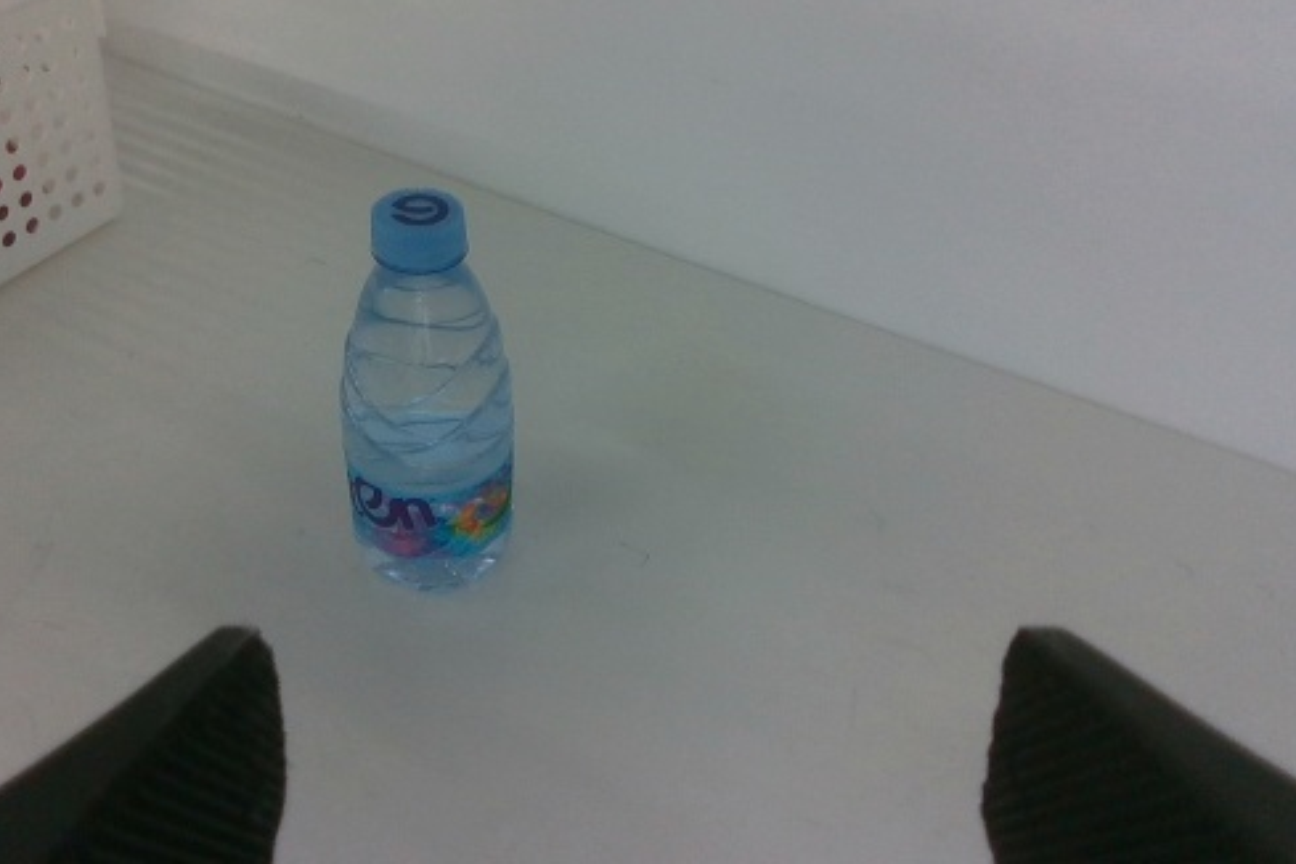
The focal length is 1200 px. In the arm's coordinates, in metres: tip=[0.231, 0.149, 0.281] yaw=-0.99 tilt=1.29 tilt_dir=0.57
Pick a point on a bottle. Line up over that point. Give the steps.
Bottle: pixel (430, 401)
Going straight down, the gripper lands: below the picture
Error right in the picture ≈ -0.053 m
Error up in the picture ≈ 0.258 m
Picture right, in the arm's axes = (cos(yaw), sin(yaw)) = (cos(-0.99), sin(-0.99)) = (0.549, -0.836)
Picture up, in the arm's axes = (-sin(yaw), cos(yaw)) = (0.836, 0.549)
Move = error right · picture right + error up · picture up = -0.053 · (0.549, -0.836) + 0.258 · (0.836, 0.549) = (0.187, 0.186) m
Target = tip + move = (0.231, 0.149) + (0.187, 0.186) = (0.418, 0.335) m
Length of the move = √(0.187² + 0.186²) = 0.264 m
Already lined up (within 0.02 m)? 0.264 ≥ 0.02, so no
